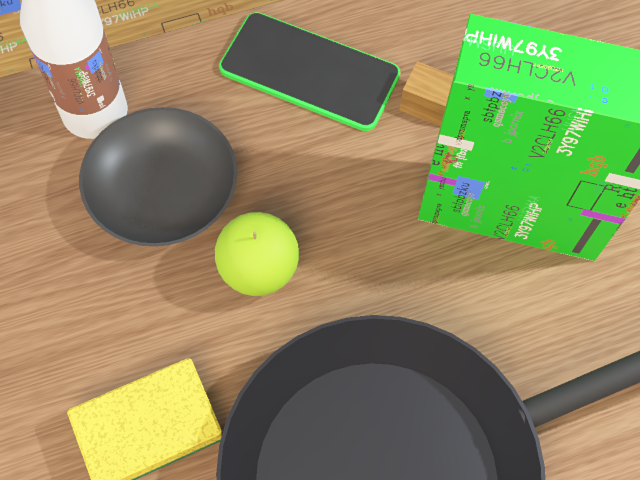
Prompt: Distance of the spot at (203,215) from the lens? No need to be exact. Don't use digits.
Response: Eighty centimetres.

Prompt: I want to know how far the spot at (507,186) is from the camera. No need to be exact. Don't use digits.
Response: Seventy-three centimetres.

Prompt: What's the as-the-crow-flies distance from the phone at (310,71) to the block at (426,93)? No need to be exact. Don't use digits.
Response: Eleven centimetres.

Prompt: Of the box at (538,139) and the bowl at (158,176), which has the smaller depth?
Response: The box.

